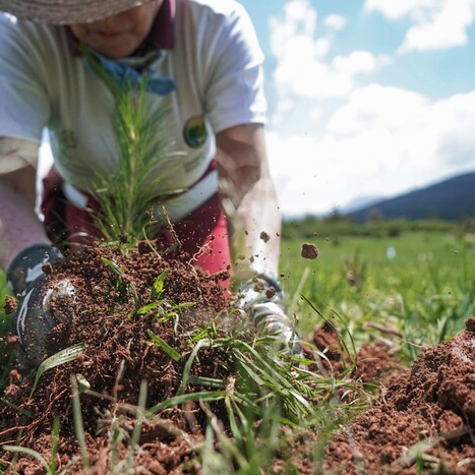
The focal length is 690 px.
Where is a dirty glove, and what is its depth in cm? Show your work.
Position in the image: (38, 300)
Edges: (36, 365), (39, 244)
Apparent size = sqrt((39 - 36)^2 + (365 - 244)^2) = 121 px
Actual size: about 16.1 cm
Distance = focal length * actual size / apparent size = 690 * 16.1 / 121 = 91.8 cm
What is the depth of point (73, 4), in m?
1.098
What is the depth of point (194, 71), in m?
1.372
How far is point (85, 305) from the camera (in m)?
0.861
